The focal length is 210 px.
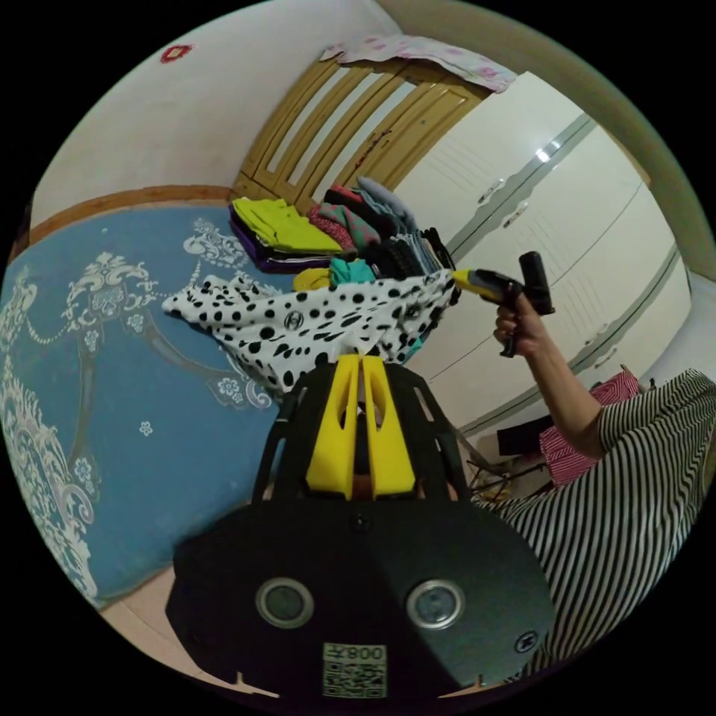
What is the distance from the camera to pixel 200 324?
0.450 meters

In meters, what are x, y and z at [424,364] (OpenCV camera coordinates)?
(0.451, -0.002, 1.466)

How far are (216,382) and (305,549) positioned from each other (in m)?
0.509

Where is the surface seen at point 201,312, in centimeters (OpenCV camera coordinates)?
(-40.9, -13.2, 43.7)

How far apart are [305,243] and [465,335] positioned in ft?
3.532

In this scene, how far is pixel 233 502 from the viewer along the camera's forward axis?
319mm

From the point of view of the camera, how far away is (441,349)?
1367 millimetres

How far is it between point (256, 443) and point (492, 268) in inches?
53.34

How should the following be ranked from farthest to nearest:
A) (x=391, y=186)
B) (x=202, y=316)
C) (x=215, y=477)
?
(x=391, y=186), (x=202, y=316), (x=215, y=477)

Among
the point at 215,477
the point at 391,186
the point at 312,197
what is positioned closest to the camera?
the point at 215,477

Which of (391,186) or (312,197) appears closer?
(391,186)

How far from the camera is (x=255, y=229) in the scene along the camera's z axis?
66.4 centimetres

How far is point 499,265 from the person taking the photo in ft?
3.169

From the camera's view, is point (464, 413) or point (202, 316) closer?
point (202, 316)

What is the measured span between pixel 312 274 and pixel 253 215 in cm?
38.4

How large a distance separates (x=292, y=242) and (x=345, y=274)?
25.5 cm

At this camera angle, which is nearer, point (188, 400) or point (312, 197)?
point (188, 400)

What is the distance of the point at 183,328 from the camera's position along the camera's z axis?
42.2 centimetres

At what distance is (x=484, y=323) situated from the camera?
1.164 meters

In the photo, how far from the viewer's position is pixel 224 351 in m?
0.479

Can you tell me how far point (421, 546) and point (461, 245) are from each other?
1360 mm

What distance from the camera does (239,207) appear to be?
63.8 centimetres

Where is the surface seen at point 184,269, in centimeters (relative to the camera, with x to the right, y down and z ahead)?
(-56.1, -30.1, 48.3)
